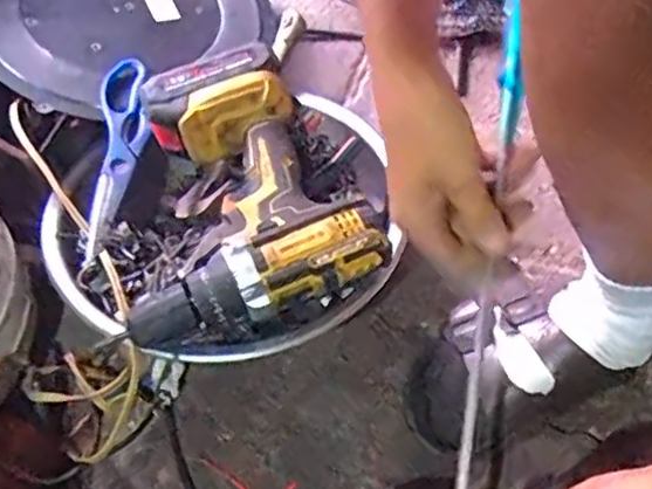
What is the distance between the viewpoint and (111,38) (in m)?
0.686

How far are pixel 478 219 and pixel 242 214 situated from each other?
0.197 metres

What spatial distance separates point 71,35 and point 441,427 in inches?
19.16

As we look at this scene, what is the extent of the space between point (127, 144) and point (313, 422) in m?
0.285

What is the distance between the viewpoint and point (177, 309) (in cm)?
49.2

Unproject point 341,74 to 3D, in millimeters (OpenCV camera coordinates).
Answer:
(18, -199, 825)

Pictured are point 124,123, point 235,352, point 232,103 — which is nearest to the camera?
point 235,352

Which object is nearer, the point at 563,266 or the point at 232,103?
the point at 232,103

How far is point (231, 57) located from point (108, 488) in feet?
1.145

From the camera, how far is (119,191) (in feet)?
1.925

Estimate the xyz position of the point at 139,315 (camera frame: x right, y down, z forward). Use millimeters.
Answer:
(-129, 49, 492)

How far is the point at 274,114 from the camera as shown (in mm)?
575

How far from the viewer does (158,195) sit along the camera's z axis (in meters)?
0.672

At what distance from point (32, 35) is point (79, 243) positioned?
22.6cm

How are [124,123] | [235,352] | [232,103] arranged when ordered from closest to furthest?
[235,352]
[232,103]
[124,123]

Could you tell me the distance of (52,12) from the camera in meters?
0.680

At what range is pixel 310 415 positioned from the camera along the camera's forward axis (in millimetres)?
560

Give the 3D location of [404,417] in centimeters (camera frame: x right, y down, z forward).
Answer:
(6.1, 13.4, 54.9)

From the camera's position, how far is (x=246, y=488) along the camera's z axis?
0.531 meters

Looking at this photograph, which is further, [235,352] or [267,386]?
[267,386]

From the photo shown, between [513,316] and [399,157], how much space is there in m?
0.217

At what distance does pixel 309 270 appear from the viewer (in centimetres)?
49.6

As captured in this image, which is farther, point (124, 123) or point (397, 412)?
point (124, 123)
